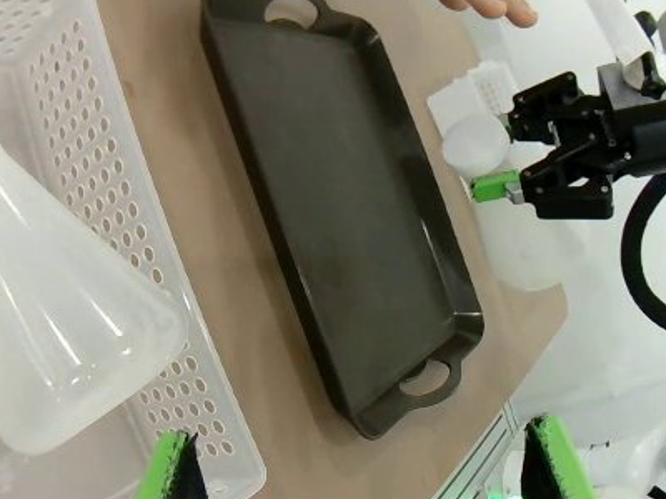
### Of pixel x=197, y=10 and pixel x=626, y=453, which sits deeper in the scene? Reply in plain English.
It's pixel x=626, y=453.

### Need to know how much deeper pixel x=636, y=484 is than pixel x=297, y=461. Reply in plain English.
Close to 16.3 inches.

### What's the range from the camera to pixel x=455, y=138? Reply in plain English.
Close to 17.5 inches.

